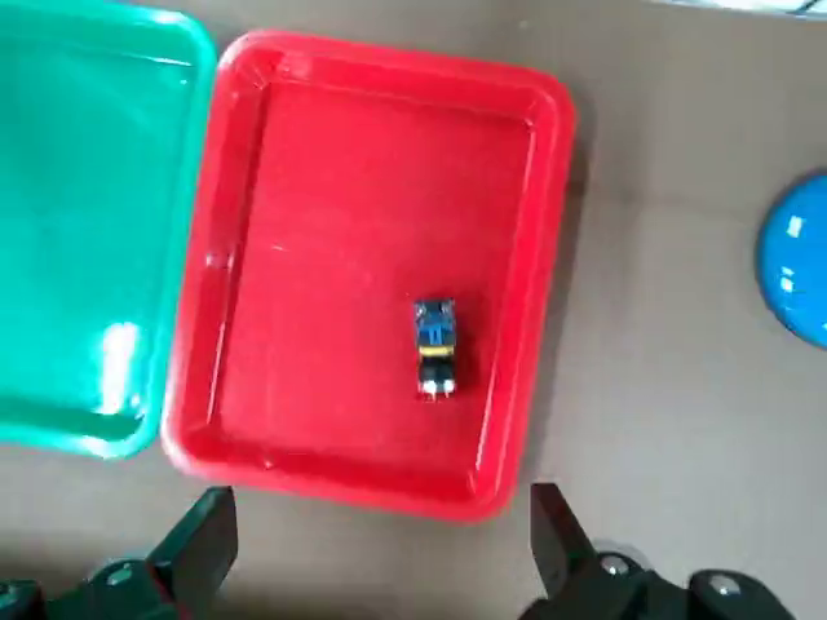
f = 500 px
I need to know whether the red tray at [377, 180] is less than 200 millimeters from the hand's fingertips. No.
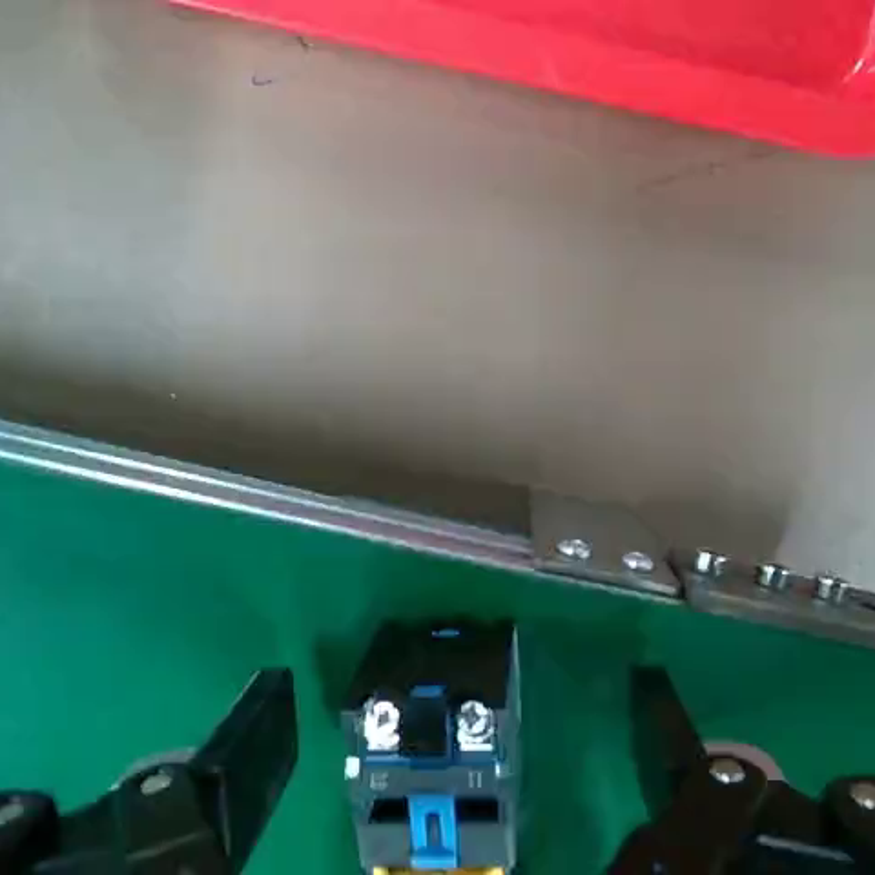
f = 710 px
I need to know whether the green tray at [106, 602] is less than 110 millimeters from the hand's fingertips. Yes.
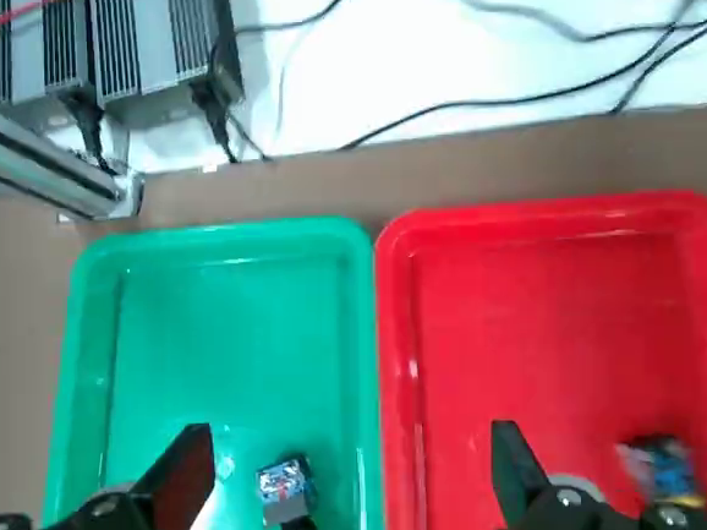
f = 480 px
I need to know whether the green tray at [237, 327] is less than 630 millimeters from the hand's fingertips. Yes.
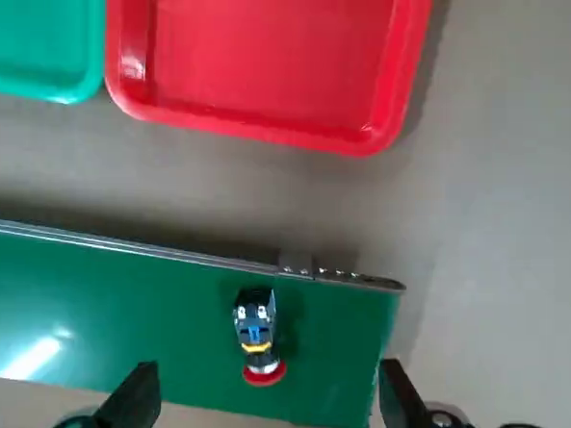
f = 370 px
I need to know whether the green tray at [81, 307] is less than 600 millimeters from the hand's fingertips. Yes.
